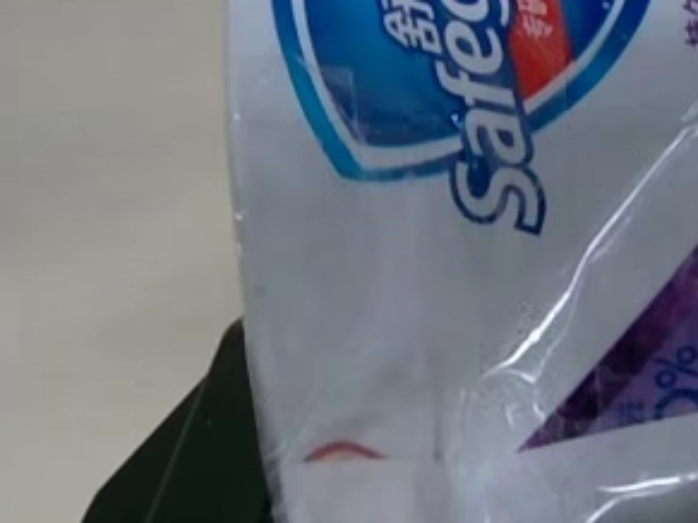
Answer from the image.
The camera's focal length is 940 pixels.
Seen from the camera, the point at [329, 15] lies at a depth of 2.8 in.
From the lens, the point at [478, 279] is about 2.6 in away.
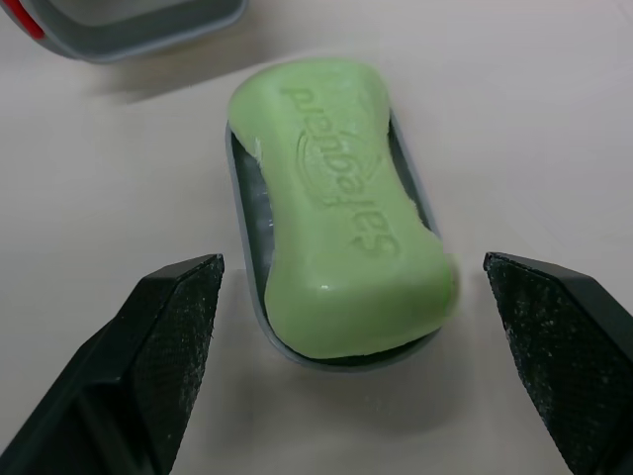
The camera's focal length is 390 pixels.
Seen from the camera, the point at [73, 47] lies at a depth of 4.3 in.
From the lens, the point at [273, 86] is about 3.9 in away.
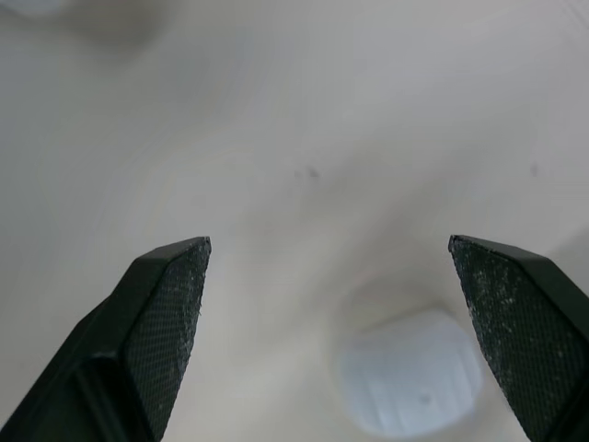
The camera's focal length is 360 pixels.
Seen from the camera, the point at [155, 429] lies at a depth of 2.6 in.
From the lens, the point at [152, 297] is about 2.5 in away.
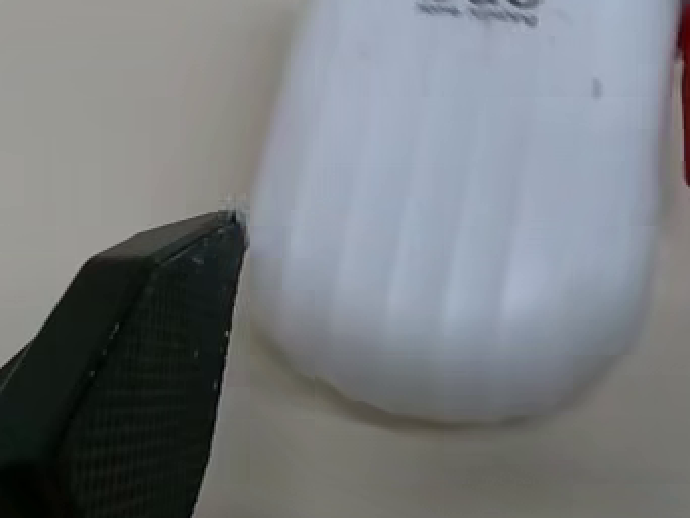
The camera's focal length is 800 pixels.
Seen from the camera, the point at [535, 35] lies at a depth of 4.4 in.
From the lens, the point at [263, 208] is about 4.5 in away.
